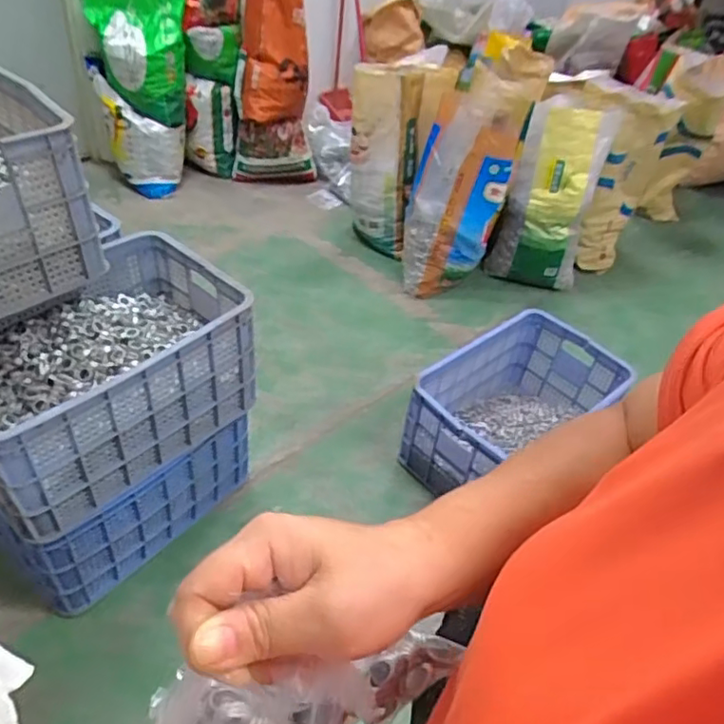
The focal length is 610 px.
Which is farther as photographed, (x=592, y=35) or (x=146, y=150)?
(x=146, y=150)

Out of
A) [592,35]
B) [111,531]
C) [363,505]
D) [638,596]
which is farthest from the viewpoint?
[592,35]

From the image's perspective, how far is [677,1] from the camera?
2018 millimetres

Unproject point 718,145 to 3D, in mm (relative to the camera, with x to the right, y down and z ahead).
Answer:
(1245, -754, 2126)

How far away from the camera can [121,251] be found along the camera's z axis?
1338 mm

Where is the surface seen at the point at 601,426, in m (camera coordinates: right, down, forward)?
(0.133, 0.035, 0.337)

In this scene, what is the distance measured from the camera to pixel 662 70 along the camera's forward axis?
2075mm

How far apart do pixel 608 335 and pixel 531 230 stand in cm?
41.7

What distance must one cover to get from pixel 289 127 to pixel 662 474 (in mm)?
2762

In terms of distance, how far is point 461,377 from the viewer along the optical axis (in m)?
1.643

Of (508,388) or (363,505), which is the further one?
(508,388)

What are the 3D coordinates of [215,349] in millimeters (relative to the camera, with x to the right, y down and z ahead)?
(-281, -25, 1168)

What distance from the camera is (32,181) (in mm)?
1009

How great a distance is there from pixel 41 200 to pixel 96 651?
82.2cm

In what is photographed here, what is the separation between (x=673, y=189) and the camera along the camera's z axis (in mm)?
2295

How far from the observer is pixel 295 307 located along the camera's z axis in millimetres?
2137

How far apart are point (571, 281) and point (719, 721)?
2.143 meters

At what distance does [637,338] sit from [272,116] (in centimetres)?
177.3

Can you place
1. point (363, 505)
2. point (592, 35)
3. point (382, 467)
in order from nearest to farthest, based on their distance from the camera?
1. point (363, 505)
2. point (382, 467)
3. point (592, 35)

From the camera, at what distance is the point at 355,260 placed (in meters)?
2.411

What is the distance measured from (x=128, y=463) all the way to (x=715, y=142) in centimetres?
210.7

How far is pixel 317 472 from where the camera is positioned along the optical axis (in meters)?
1.605

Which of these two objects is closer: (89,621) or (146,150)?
(89,621)
